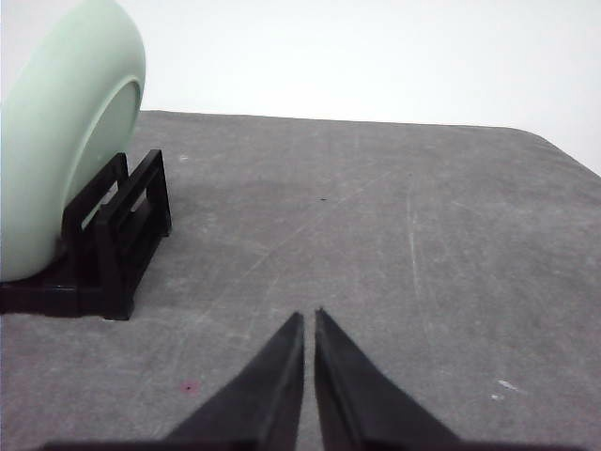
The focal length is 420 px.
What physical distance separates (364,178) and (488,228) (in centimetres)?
15.6

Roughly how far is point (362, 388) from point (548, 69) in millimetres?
761

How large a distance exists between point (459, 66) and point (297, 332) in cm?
67.9

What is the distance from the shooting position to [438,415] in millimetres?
243

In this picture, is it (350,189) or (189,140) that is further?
(189,140)

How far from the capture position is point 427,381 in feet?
0.862

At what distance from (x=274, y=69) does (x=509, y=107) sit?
395 millimetres

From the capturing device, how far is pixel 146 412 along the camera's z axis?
233 millimetres

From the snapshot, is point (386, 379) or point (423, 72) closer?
point (386, 379)

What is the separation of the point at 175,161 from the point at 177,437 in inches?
19.37

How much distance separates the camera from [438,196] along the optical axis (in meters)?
0.487

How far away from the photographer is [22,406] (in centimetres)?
23.0

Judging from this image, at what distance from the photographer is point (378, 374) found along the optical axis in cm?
8.8

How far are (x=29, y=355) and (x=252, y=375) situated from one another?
23.9 centimetres

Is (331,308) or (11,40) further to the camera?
(11,40)

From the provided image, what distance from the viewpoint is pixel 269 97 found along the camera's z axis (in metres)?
0.698

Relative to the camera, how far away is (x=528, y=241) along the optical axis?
413 mm

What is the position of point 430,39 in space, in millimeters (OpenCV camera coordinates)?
(188, -285, 659)

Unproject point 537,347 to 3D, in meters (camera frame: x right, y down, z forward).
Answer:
(0.157, 0.084, 0.293)

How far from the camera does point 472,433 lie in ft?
0.770

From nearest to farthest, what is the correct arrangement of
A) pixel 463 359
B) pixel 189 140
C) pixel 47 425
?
pixel 47 425 → pixel 463 359 → pixel 189 140

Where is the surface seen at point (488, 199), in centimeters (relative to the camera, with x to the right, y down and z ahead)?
(20.6, -2.8, 48.8)

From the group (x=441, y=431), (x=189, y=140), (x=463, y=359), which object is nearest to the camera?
(x=441, y=431)
